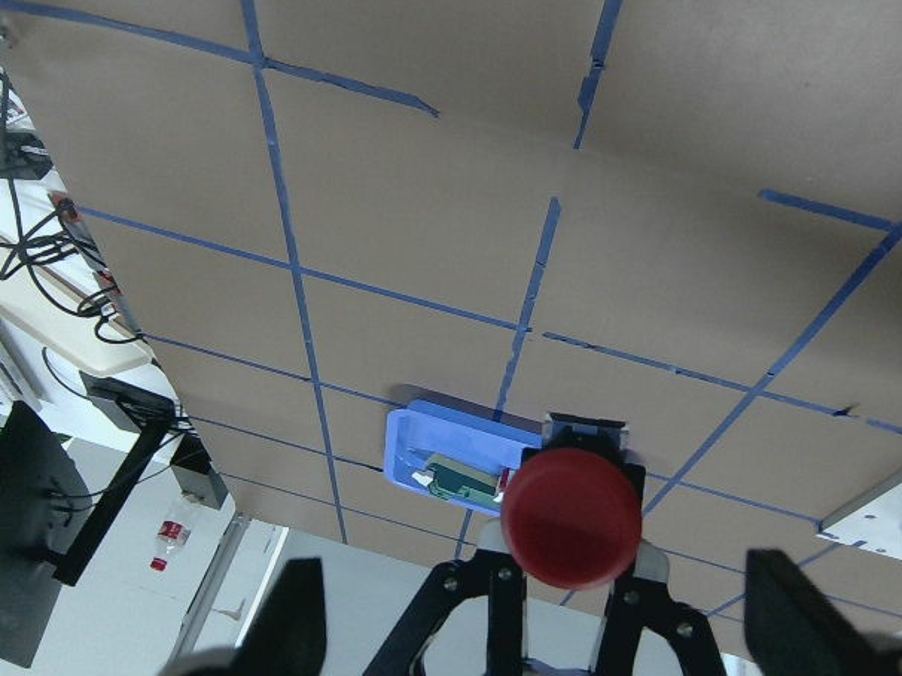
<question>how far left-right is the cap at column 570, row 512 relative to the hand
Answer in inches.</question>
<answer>right by 0.6</answer>
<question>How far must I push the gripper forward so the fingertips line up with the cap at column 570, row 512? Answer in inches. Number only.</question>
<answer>1.5</answer>
